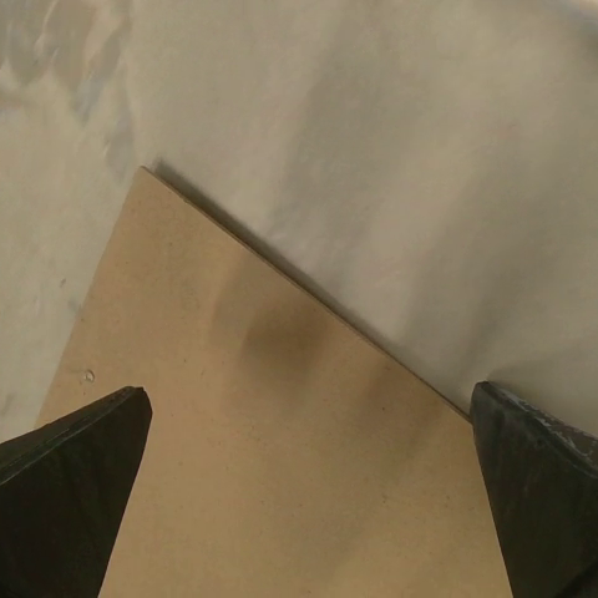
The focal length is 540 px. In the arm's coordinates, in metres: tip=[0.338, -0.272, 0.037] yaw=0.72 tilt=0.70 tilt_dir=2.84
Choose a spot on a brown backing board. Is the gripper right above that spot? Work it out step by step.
Brown backing board: at (309, 488)
Spot straight below the gripper: (332, 375)
Error right in the image ≈ -0.009 m
Error up in the image ≈ -0.040 m
Image right, in the arm's axes = (cos(yaw), sin(yaw)) = (cos(0.72), sin(0.72)) = (0.752, 0.659)
Image up, in the arm's axes = (-sin(yaw), cos(yaw)) = (-0.659, 0.752)
Move = error right × image right + error up × image up = -0.009 × (0.752, 0.659) + (-0.040) × (-0.659, 0.752) = (0.020, -0.036) m
Goal = tip + move = (0.338, -0.272) + (0.020, -0.036) = (0.358, -0.308) m
Length of the move = √(0.020² + (-0.036)²) = 0.041 m
Lined up (within 0.02 m)? 0.041 ≥ 0.02, so no
